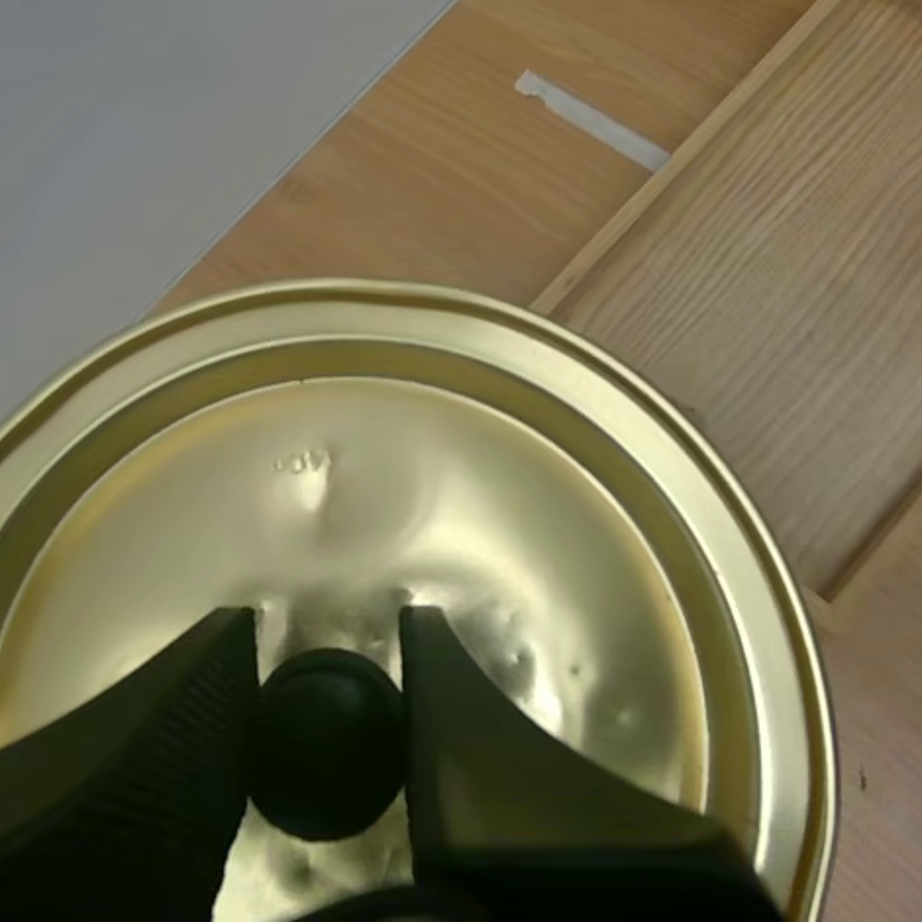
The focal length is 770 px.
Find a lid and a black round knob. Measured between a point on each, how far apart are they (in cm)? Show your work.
Lid: at (324, 456), depth ≈ 14.4 cm
Black round knob: at (328, 724), depth ≈ 11.2 cm
Difference across the image ≈ 3.9 cm
Depth difference = 14.4 - 11.2 = 3.2 cm
Straight-line distance = √(difference across the image² + depth difference²) = √(3.9² + 3.2²) = 5.0 cm
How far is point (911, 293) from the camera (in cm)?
29.8
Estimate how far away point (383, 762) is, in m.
0.111
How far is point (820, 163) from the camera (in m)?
0.320
